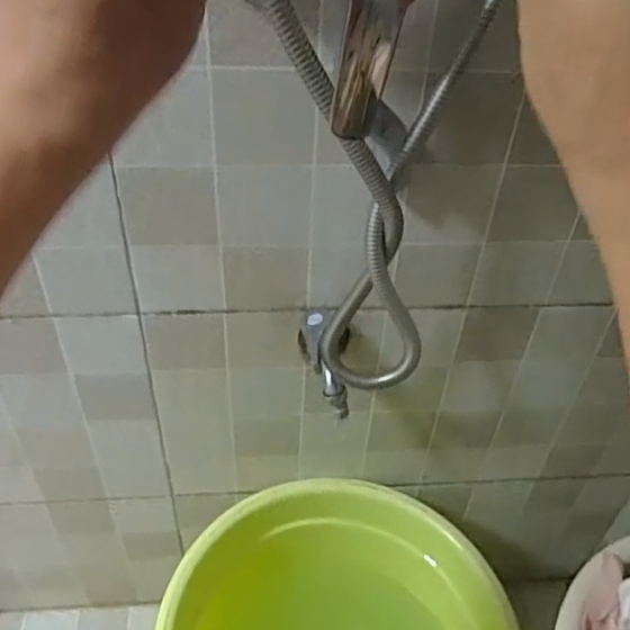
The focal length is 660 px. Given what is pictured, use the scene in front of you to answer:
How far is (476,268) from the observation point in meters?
0.588

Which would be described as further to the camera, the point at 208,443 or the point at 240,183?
the point at 208,443

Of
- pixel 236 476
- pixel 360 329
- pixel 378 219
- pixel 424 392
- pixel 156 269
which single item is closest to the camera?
pixel 378 219

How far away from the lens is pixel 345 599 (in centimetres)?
80.8

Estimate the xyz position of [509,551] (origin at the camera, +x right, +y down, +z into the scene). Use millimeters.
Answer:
(271, 331, 918)

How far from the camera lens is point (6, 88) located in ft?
0.631

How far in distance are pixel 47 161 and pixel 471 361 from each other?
0.537 metres

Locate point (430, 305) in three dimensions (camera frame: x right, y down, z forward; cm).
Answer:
(10.8, -0.9, 61.3)

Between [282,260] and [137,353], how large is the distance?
17.4cm

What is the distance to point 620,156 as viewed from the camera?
0.195 m

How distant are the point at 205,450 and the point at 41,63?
0.589 metres

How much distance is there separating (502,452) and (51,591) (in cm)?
65.1

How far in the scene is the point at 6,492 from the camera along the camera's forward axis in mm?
762

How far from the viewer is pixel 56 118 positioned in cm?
19.6

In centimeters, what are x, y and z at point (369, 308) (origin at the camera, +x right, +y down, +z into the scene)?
(5.1, -0.6, 61.2)

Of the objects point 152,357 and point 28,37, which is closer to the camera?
point 28,37

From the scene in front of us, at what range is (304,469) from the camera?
0.771 m

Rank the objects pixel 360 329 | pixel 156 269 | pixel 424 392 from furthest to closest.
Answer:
pixel 424 392, pixel 360 329, pixel 156 269

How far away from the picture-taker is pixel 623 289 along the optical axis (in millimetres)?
213

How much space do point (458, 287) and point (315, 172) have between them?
183 millimetres

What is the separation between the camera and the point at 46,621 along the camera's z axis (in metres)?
0.947

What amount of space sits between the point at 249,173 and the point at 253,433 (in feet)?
1.035

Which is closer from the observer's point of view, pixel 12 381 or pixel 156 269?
pixel 156 269
